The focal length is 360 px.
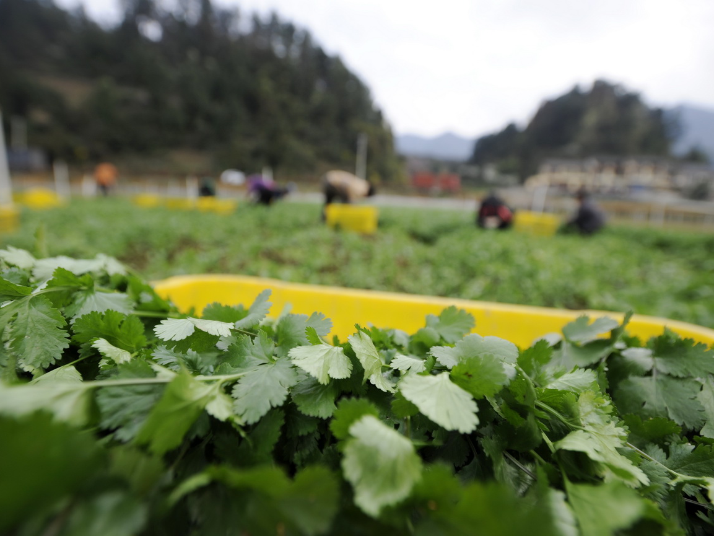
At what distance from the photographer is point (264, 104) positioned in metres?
51.3

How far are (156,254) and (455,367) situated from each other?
5.03m

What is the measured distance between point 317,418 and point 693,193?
69.7 metres

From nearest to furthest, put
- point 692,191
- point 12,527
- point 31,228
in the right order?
point 12,527 < point 31,228 < point 692,191

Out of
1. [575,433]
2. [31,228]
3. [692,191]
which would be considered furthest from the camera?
[692,191]

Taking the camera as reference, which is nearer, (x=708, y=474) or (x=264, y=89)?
(x=708, y=474)

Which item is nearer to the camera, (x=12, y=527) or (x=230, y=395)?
(x=12, y=527)

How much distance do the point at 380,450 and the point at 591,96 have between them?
84.0 m

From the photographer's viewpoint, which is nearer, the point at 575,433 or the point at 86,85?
the point at 575,433

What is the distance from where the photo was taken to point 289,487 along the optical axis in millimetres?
493

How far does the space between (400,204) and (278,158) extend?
23983mm

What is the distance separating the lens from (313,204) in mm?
14143

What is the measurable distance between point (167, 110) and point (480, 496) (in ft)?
187

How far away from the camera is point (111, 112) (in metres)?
45.4

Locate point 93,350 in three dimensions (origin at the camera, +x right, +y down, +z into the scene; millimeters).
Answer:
(-588, 184, 830)

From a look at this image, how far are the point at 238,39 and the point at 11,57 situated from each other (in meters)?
32.2

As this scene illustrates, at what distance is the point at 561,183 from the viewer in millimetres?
55318

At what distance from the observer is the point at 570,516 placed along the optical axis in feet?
1.74

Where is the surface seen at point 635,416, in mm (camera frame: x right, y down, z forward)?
(679, 361, 856)

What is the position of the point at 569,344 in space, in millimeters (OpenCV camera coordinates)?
(686, 245, 1138)

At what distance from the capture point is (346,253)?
16.4 feet

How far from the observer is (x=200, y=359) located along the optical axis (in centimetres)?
81

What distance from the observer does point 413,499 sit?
52 centimetres
